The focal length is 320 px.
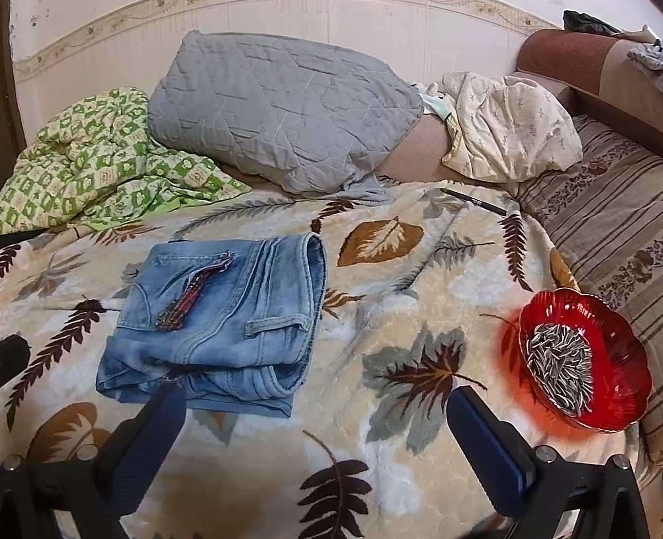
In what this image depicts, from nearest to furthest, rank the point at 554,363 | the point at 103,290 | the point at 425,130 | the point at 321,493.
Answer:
the point at 321,493 < the point at 554,363 < the point at 103,290 < the point at 425,130

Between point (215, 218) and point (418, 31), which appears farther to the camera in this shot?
point (418, 31)

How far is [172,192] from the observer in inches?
22.07

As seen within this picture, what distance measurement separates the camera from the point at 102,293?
36.0cm

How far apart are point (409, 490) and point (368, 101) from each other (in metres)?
0.633

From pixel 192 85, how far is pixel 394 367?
2.263 ft

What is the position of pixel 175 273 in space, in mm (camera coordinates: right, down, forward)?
(-164, 3, 305)

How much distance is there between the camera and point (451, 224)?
1.670 feet

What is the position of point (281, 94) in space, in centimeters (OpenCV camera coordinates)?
(-9.3, -35.0, 55.3)

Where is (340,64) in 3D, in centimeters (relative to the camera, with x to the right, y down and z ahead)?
(2.4, -43.3, 56.4)

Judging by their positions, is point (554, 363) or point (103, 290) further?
point (103, 290)

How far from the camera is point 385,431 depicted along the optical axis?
241 millimetres

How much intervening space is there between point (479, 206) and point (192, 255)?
21.67 inches

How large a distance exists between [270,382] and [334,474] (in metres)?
0.092

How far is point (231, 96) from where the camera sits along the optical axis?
0.554 m

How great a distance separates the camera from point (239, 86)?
559mm

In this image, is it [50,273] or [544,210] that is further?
[544,210]

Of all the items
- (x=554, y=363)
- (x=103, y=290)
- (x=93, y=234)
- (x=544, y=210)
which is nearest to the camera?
(x=554, y=363)

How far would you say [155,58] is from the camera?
0.719 m

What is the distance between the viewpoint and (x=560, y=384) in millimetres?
267

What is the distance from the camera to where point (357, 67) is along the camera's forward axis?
56.5 cm

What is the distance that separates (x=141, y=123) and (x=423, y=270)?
2.136 feet

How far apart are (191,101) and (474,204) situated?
0.637 metres
